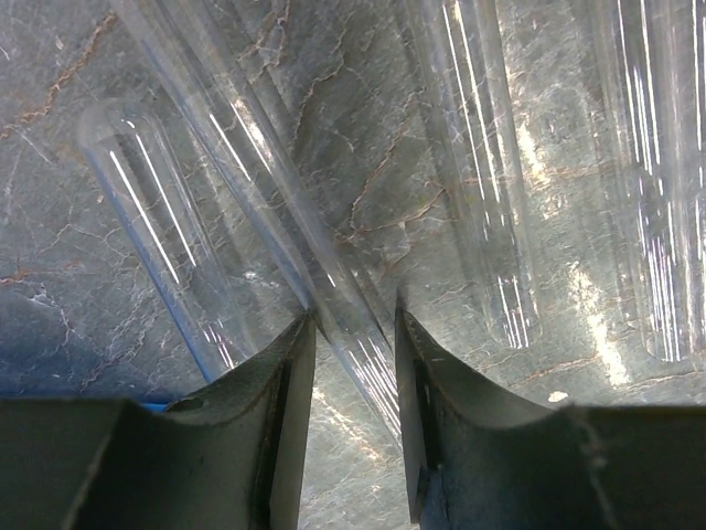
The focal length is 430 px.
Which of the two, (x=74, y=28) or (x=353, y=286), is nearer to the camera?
(x=74, y=28)

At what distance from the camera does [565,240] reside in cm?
13.3

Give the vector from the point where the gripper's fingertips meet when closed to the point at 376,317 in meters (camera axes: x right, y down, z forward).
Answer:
(0.008, -0.001, 0.001)

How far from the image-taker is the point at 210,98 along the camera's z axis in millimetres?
111

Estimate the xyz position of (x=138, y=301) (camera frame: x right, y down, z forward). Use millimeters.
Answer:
(-76, 12, 148)

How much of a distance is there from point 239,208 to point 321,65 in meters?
0.05

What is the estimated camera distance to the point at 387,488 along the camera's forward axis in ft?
0.69

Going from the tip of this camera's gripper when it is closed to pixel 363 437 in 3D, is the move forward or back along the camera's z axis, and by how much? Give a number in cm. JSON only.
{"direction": "forward", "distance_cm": 3.9}

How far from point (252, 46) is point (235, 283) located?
0.07 meters

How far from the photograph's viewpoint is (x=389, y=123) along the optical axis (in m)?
0.11

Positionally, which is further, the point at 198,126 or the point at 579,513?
the point at 198,126

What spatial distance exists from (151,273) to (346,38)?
95mm

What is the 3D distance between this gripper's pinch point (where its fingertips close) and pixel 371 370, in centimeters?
2.7

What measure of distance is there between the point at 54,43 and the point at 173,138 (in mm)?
33

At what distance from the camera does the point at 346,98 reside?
4.36 inches

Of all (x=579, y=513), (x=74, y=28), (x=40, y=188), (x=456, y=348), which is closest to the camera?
(x=579, y=513)

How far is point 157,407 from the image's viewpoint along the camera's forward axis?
170 millimetres

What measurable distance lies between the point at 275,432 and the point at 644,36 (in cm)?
12.1

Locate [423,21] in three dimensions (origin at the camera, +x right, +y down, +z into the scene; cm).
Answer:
(1.5, -5.8, 10.1)

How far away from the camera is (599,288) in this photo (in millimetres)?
143

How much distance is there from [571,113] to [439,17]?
43 mm

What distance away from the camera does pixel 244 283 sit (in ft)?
0.47

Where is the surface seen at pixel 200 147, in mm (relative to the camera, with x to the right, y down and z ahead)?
(-44, -33, 118)

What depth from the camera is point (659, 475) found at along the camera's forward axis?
3.1cm

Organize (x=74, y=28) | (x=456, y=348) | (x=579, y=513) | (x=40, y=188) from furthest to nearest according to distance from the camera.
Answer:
1. (x=456, y=348)
2. (x=40, y=188)
3. (x=74, y=28)
4. (x=579, y=513)

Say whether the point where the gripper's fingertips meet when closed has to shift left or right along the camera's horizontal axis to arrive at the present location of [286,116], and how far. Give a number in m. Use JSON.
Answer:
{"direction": "left", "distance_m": 0.018}

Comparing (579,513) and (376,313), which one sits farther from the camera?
(376,313)
